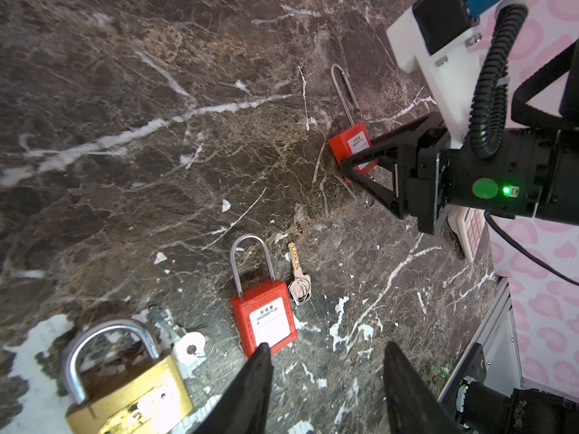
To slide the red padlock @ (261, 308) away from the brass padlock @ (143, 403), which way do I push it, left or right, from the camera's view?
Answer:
right
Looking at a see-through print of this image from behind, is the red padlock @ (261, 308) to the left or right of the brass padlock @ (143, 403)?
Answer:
left
